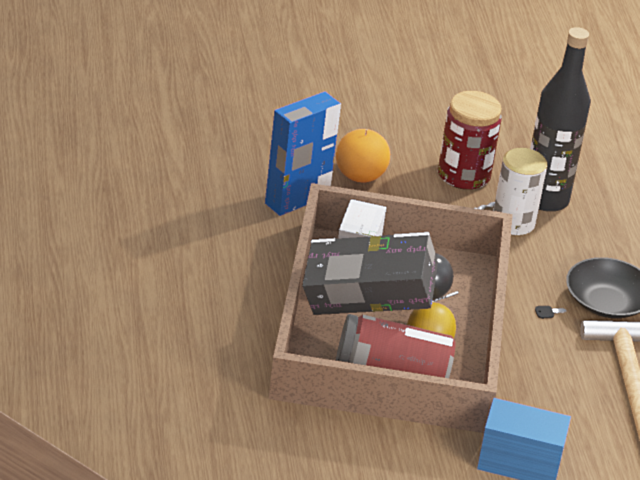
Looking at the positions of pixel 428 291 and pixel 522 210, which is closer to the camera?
pixel 428 291

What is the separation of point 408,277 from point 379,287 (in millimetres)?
45

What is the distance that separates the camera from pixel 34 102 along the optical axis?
342.7 centimetres

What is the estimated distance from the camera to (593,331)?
3082mm

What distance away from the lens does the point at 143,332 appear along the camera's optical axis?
9.895ft

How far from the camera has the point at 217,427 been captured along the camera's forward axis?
2.879 m

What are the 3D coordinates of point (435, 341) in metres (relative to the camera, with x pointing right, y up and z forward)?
(0.156, -0.137, 2.927)

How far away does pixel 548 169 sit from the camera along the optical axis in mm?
3285

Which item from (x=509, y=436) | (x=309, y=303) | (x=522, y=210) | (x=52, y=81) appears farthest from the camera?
(x=52, y=81)

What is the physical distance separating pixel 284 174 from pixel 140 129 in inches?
12.07

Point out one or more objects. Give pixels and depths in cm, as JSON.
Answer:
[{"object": "block", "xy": [523, 441], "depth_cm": 281.6}]

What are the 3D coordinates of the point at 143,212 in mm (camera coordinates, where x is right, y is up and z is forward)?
(-263, 41, 3231)

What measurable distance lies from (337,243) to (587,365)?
39.4cm

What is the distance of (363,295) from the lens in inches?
116.87

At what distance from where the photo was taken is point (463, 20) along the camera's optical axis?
3746 mm

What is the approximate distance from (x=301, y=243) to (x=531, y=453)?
1.588ft

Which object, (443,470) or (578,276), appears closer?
(443,470)

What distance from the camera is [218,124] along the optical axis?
3.429 m
